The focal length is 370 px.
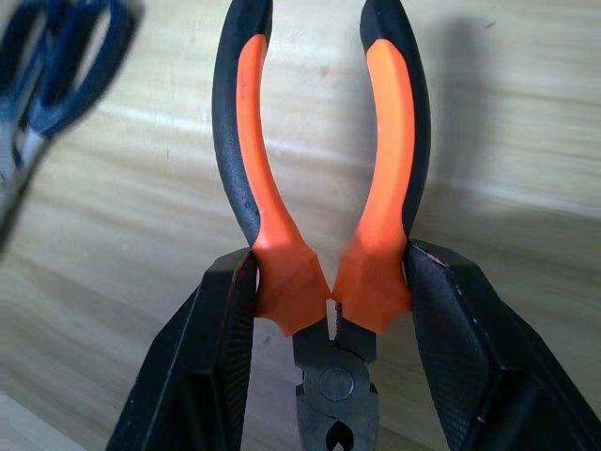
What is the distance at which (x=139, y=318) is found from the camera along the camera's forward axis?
0.146 m

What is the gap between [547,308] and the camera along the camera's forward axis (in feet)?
0.333

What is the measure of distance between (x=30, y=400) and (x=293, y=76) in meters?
0.175

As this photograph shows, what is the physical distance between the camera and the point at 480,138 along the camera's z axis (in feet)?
0.381

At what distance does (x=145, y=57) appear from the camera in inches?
6.85

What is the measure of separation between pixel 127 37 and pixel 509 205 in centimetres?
18.6

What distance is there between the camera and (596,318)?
98 mm

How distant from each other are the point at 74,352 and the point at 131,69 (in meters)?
0.131

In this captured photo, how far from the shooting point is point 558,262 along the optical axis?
0.339 ft

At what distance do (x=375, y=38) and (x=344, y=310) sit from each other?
69 millimetres

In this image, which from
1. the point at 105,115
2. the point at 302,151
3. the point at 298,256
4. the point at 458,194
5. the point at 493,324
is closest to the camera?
the point at 493,324

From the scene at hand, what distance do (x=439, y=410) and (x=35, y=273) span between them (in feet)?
0.582

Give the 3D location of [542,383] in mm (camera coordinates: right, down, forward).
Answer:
(40, 26, 59)

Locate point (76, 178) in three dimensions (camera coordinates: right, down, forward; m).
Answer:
(-0.102, -0.022, 0.173)

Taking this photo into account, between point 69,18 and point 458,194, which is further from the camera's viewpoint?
point 69,18

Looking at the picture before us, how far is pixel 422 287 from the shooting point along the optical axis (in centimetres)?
8.8

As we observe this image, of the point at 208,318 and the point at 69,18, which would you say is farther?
the point at 69,18

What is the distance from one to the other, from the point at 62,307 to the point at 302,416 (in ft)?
0.409

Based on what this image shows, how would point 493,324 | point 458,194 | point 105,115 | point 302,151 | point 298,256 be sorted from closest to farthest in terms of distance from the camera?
point 493,324 → point 298,256 → point 458,194 → point 302,151 → point 105,115

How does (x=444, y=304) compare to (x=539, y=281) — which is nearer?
(x=444, y=304)

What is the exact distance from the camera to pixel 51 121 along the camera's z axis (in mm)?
182

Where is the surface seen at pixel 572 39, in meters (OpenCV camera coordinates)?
(0.086, -0.058, 0.114)

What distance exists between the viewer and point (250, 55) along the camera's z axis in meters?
0.090
